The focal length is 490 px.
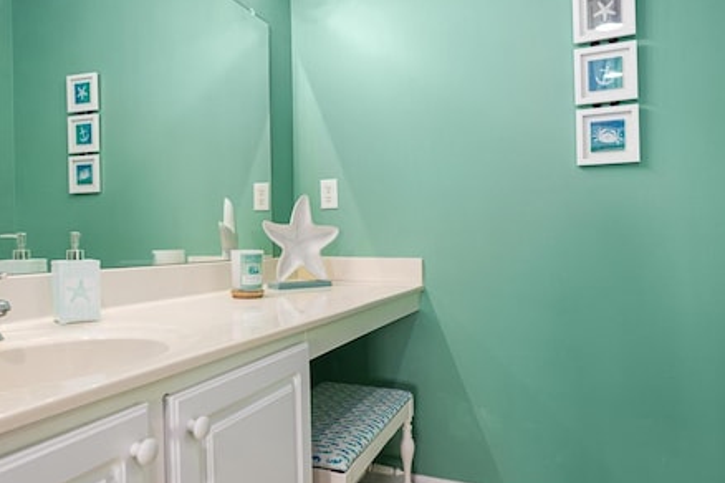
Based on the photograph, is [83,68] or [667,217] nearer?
[83,68]

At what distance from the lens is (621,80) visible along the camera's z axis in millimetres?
1517

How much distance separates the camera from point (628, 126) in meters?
1.52

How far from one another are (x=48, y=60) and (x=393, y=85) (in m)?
1.13

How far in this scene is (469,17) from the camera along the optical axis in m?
1.74

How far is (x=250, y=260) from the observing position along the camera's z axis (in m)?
1.49

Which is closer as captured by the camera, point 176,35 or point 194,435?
point 194,435

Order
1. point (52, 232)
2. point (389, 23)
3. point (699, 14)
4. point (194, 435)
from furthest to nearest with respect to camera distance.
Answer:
point (389, 23) → point (699, 14) → point (52, 232) → point (194, 435)

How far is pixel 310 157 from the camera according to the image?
6.59ft

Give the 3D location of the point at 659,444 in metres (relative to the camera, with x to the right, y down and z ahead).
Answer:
(0.93, 0.64, 1.55)

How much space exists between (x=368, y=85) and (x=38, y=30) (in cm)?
111

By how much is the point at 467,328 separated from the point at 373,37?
1155 mm

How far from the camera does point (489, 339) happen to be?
1.74 metres

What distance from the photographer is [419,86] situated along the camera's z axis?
5.95 feet

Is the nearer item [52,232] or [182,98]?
[52,232]

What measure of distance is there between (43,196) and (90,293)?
0.79ft

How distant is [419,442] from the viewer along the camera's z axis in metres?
1.85

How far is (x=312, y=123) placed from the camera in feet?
6.58

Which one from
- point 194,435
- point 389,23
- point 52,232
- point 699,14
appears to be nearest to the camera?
point 194,435

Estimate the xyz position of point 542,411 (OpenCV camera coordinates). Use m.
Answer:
(0.61, 0.58, 1.68)

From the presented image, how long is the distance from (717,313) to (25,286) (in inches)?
72.6

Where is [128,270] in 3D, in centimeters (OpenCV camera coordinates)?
(-64, 8, 132)

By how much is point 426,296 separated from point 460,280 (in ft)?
0.48
